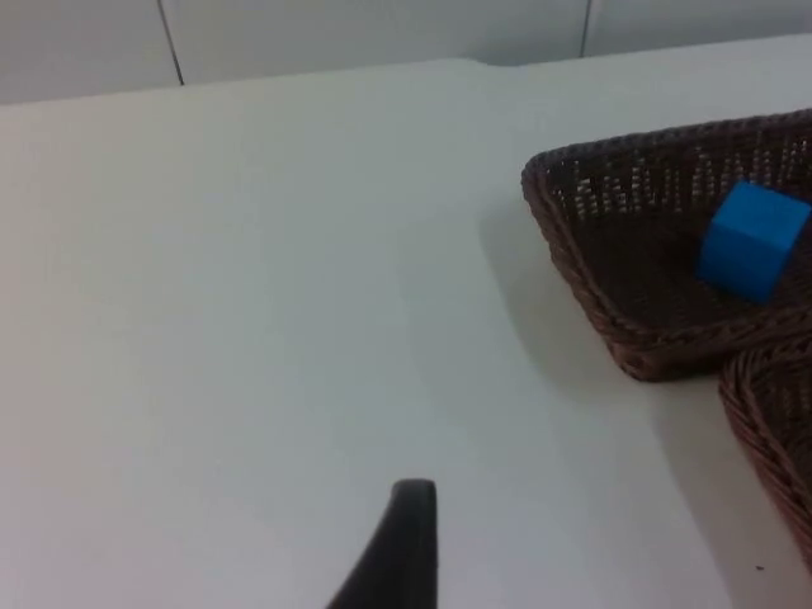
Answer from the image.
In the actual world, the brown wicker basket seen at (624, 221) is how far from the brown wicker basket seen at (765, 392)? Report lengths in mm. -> 183 millimetres
